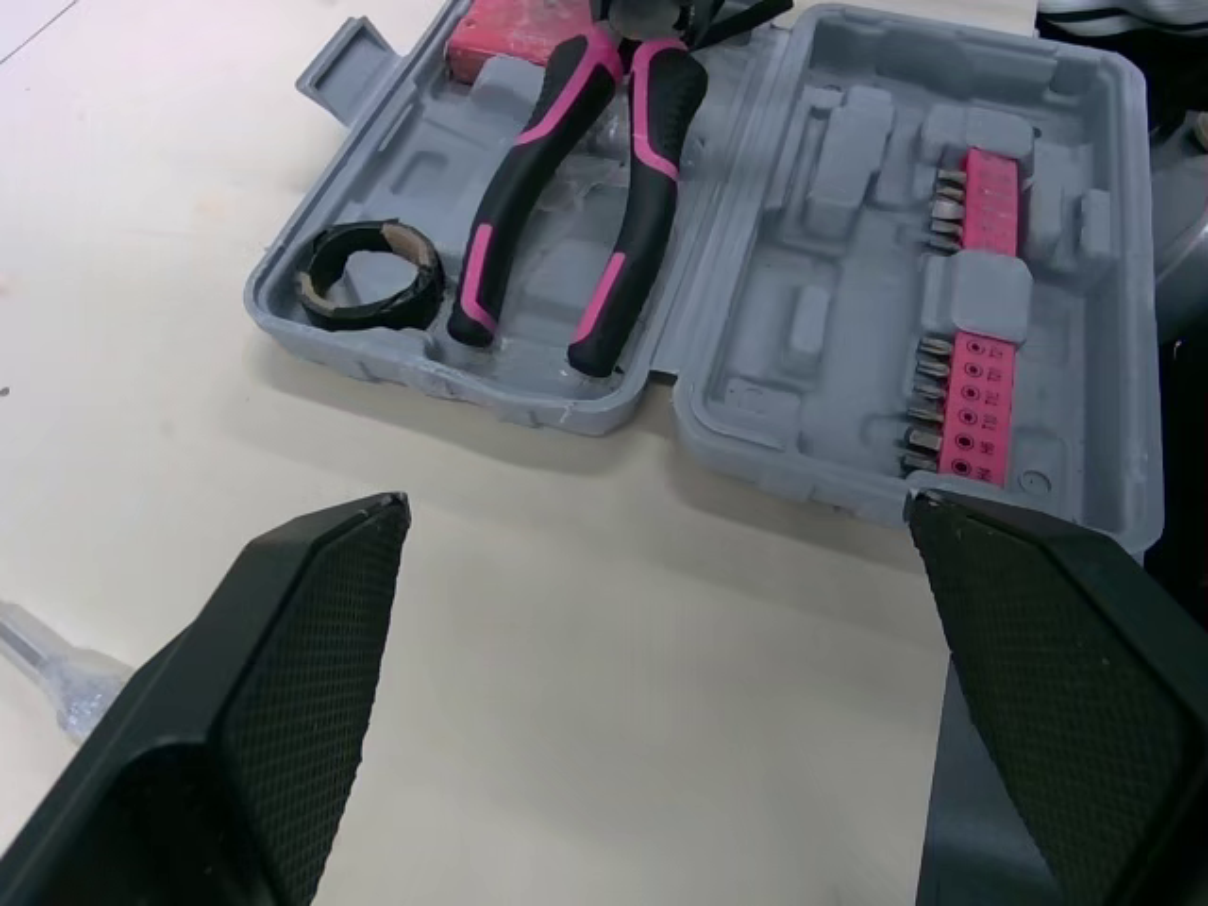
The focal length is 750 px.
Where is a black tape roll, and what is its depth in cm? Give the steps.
Position in the image: (412, 306)
Endpoints: (297, 277), (442, 273)
Size in pixels = sqrt((442 - 297)^2 + (277 - 273)^2) = 145 px
Real size: about 4.5 cm
Distance = focal length * real size / size in pixels = 750 * 4.5 / 145 = 23.3 cm
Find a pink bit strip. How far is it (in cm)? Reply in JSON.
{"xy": [601, 51], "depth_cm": 23.3}
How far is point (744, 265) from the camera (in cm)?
22.7
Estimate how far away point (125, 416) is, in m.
0.232
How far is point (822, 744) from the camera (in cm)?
17.5
